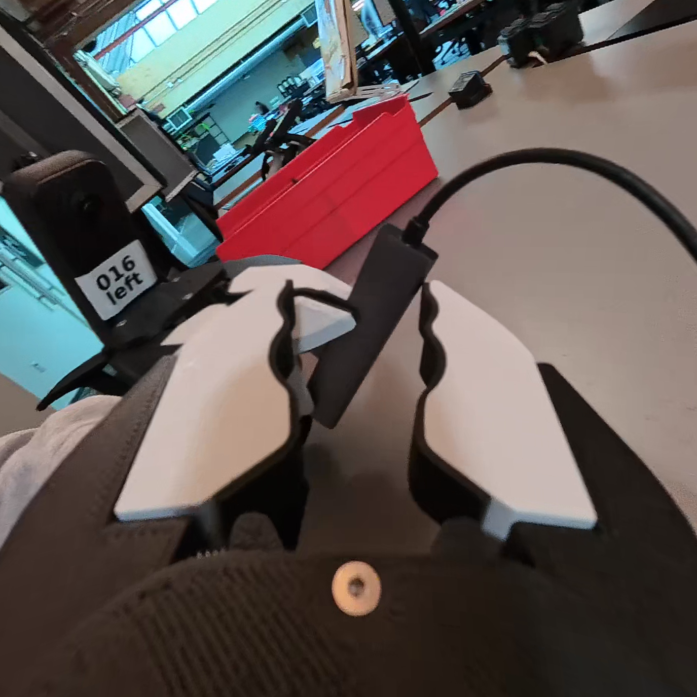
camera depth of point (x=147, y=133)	1.55 m.
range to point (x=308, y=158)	0.61 m.
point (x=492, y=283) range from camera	0.29 m.
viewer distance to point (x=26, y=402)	3.57 m.
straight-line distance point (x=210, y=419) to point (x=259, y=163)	2.39 m.
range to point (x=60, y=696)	0.05 m.
